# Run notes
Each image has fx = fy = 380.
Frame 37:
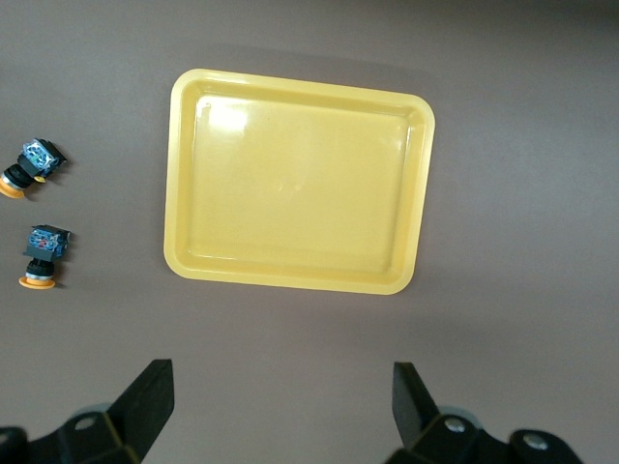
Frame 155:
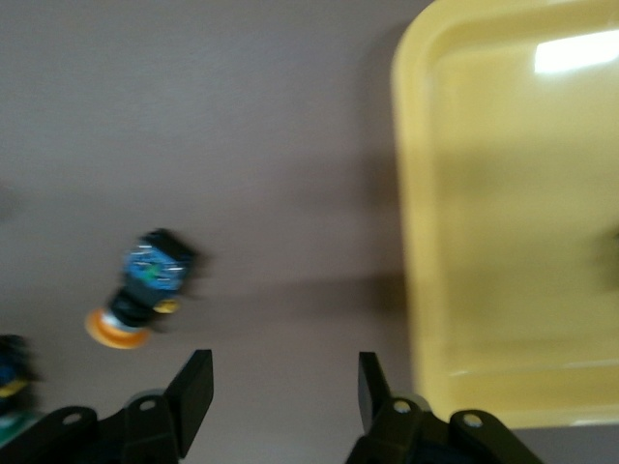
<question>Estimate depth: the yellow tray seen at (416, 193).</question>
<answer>8.2 inches.</answer>
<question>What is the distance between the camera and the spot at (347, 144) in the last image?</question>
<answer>9.2 inches.</answer>
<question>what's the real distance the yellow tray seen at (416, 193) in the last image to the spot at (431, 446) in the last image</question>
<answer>5.3 inches.</answer>
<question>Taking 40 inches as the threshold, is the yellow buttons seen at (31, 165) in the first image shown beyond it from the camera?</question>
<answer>Nope.</answer>
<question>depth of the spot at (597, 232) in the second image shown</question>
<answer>9.3 inches.</answer>
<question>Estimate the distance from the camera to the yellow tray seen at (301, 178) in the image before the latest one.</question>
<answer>20.0 inches.</answer>
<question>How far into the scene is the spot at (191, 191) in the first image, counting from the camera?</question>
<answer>19.7 inches.</answer>
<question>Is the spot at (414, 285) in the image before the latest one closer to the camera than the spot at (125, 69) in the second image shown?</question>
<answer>Nope.</answer>
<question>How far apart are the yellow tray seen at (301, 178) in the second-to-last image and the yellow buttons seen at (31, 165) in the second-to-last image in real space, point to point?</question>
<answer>13.3 inches.</answer>
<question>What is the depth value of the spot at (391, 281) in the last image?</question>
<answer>10.1 inches.</answer>
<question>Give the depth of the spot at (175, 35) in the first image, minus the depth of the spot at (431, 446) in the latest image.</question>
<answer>14.5 inches.</answer>
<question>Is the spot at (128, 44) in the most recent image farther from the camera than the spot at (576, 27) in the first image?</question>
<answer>Nope.</answer>
